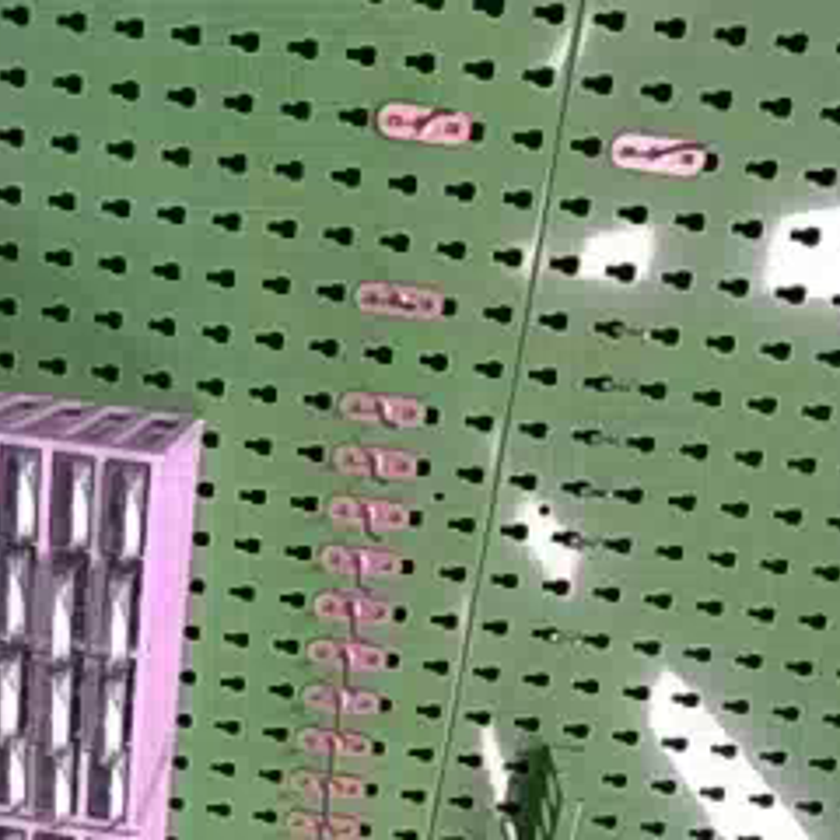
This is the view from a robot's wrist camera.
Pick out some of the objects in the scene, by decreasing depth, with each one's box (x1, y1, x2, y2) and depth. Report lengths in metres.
- pink pegboard hook: [290, 770, 368, 798]; 0.779 m
- pink pegboard hook: [298, 728, 374, 756]; 0.768 m
- pink pegboard hook: [304, 686, 385, 718]; 0.759 m
- pink pegboard hook: [308, 637, 388, 672]; 0.747 m
- pink pegboard hook: [315, 592, 392, 626]; 0.737 m
- pink pegboard hook: [322, 546, 402, 578]; 0.728 m
- pink pegboard hook: [329, 497, 413, 536]; 0.716 m
- pink pegboard hook: [332, 444, 420, 483]; 0.709 m
- pink pegboard hook: [340, 392, 427, 430]; 0.697 m
- pink pegboard hook: [357, 280, 448, 322]; 0.677 m
- pink pegboard hook: [378, 102, 472, 147]; 0.644 m
- pink pegboard hook: [612, 133, 710, 178]; 0.641 m

